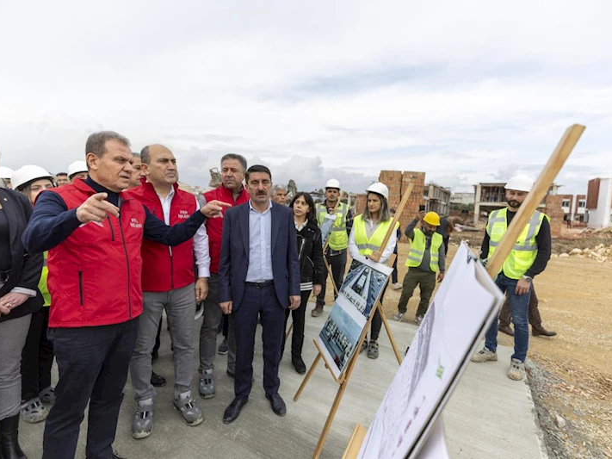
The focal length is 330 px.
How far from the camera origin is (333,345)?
254 cm

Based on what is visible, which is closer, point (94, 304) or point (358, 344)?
point (94, 304)

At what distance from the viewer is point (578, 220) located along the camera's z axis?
4382 centimetres

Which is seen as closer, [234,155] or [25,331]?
[25,331]

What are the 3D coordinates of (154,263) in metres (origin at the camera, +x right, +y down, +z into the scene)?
(-1.13, 0.26, 2.47)

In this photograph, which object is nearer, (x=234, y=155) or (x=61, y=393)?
(x=61, y=393)

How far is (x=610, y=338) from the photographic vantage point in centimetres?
531

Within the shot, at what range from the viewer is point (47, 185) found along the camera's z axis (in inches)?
124

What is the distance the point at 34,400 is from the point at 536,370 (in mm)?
5017

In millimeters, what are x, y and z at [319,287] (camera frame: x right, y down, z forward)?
(151, 632, 3595)

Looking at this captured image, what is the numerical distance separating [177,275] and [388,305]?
491 centimetres

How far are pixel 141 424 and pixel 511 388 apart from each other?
3343mm

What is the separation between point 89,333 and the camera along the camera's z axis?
1.82 metres

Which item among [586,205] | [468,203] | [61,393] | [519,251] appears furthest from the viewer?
[468,203]

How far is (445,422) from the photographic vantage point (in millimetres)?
2792

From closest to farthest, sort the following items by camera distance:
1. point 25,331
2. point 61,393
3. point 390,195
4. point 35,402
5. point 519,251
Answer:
point 61,393, point 25,331, point 35,402, point 519,251, point 390,195

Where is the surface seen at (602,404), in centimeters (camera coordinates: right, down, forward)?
(301, 178, 329)

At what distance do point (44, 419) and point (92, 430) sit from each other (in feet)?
2.79

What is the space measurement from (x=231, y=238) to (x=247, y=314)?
2.10 feet

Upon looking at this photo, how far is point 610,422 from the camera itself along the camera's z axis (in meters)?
2.98

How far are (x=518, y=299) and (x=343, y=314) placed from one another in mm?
2061

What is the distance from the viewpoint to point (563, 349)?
4706mm

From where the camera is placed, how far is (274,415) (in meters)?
2.75
